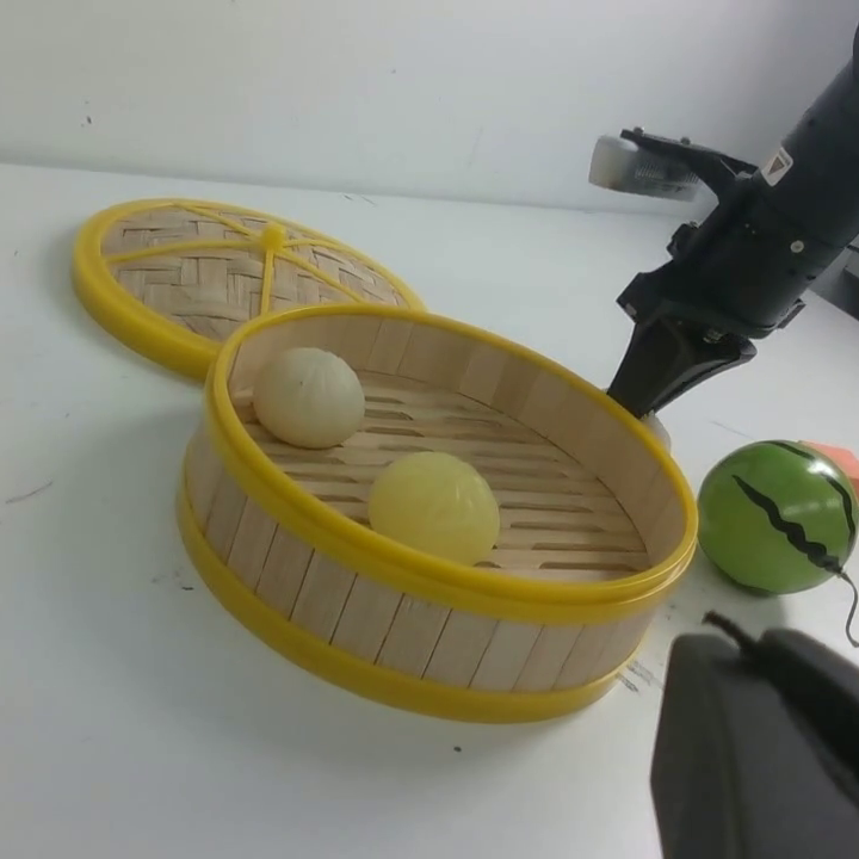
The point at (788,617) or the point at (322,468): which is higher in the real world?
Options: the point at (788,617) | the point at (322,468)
the point at (322,468)
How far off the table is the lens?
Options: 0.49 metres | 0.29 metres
0.29 metres
